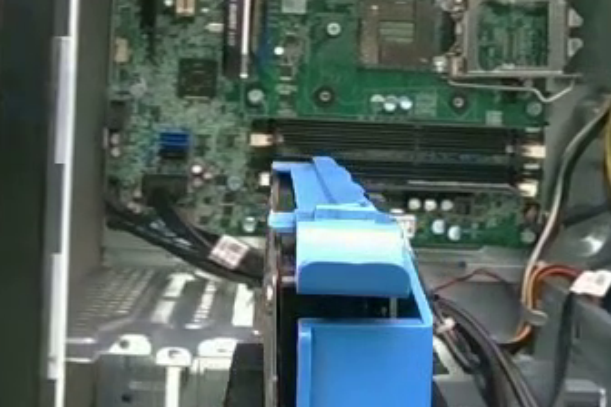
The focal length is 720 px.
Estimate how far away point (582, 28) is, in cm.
37.7
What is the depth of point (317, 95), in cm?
40.4
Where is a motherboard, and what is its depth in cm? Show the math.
Location: (350, 4)
Opposite edges: (115, 9), (566, 38)
Size in pixels = √((566 − 115)² + (38 − 9)²) = 452 px
Physical size ≈ 24.5 cm
Depth = focal length × physical size / size in pixels = 720 × 24.5 / 452 = 39.0 cm
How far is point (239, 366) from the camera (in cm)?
14.4
